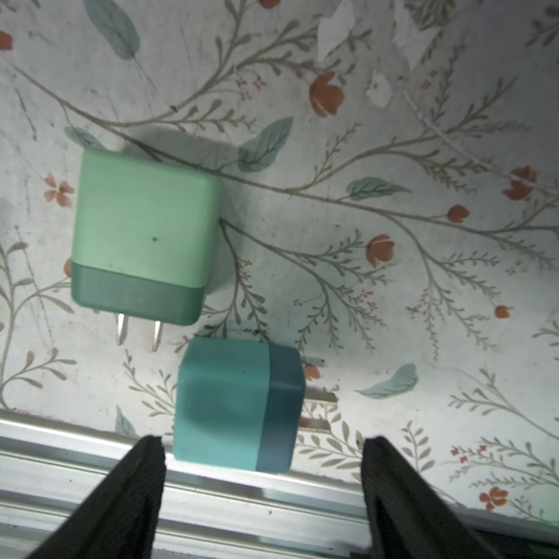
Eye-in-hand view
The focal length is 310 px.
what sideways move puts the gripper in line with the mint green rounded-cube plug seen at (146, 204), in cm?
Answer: Best guess: 3.7 centimetres to the left.
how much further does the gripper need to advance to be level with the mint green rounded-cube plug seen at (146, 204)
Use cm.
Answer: Still 2.7 centimetres.
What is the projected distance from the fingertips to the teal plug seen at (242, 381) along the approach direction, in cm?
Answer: 2.0 centimetres in the pointing direction.
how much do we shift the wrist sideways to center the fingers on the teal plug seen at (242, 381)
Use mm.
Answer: I'd say 11 millimetres to the left.
